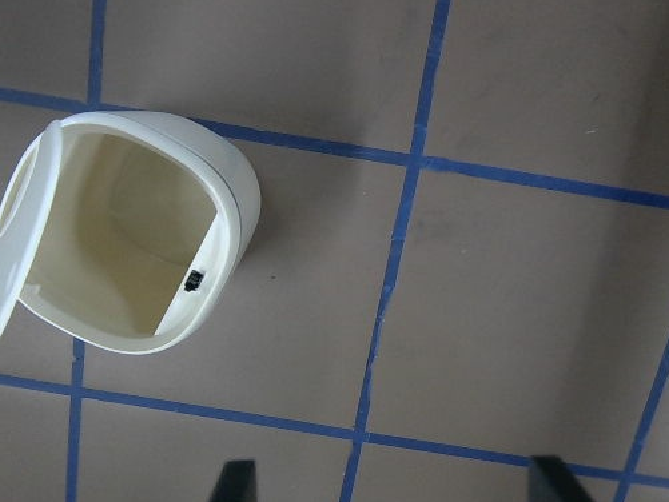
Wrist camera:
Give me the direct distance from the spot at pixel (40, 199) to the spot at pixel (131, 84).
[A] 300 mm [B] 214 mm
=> [B] 214 mm
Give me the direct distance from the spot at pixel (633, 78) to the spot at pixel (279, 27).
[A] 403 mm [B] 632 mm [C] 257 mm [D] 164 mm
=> [C] 257 mm
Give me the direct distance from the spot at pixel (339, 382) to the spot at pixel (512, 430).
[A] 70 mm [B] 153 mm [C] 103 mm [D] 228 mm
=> [B] 153 mm
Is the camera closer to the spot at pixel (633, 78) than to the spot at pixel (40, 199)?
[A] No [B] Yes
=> [A] No
